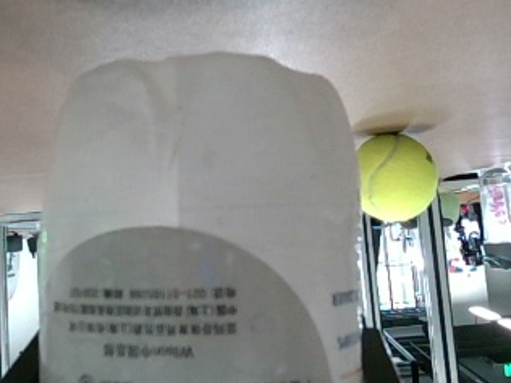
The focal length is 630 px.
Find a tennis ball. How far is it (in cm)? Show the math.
Position in the image: (396, 165)
Opposite edges: (395, 135), (401, 221)
Span in the image = sqrt((401 - 395)**2 + (221 - 135)**2) = 86 px
True span ~ 6.5 cm
Distance = focal length * true span / span in the image = 630 * 6.5 / 86 = 47.6 cm
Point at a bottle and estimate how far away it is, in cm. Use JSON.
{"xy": [202, 378], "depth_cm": 11.0}
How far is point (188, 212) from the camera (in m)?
0.12
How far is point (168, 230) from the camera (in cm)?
11.5
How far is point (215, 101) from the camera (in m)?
0.12
